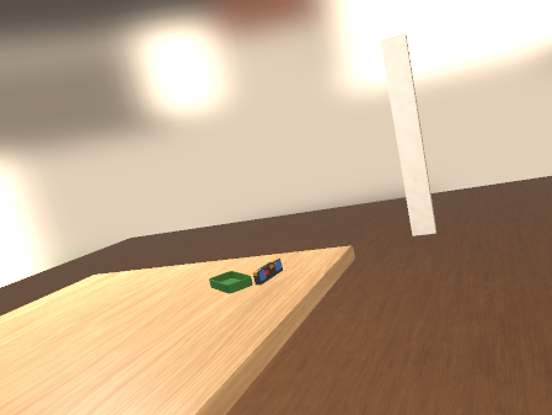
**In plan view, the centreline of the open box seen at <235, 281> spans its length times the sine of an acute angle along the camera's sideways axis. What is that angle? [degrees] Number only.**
30

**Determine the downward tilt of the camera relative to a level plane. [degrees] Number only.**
7

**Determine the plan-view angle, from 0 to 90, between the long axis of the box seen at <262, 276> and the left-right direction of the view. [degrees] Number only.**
58

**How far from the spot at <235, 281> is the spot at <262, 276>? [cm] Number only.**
7

